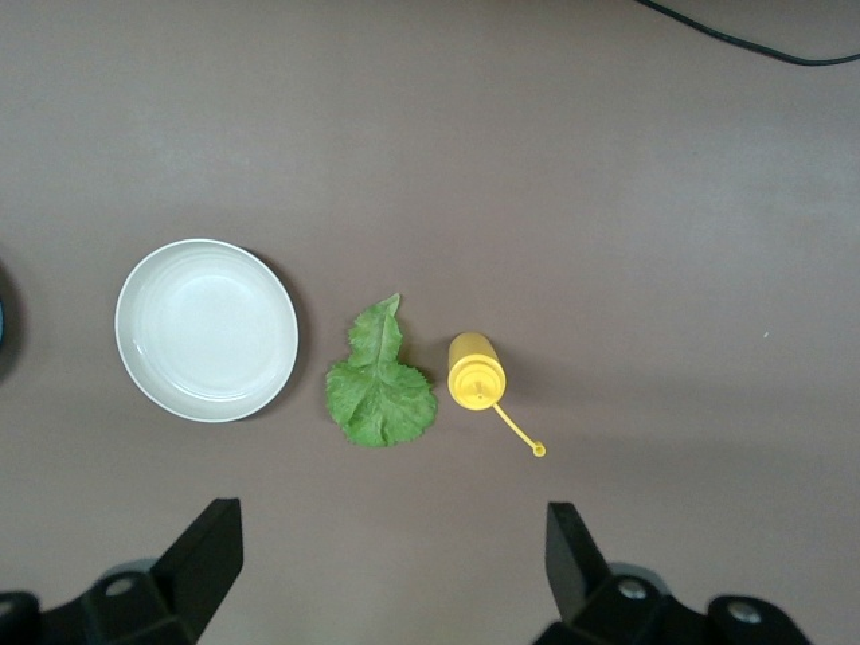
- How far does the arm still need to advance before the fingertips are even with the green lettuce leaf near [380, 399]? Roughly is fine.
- 399 millimeters
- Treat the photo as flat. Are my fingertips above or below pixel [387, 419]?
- below
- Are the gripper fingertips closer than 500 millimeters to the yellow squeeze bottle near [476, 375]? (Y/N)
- Y
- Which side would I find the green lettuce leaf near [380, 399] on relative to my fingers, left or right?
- left
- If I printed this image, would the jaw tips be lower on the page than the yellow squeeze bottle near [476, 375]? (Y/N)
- Y
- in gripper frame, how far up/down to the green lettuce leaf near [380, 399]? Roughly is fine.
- down: 69 millimeters
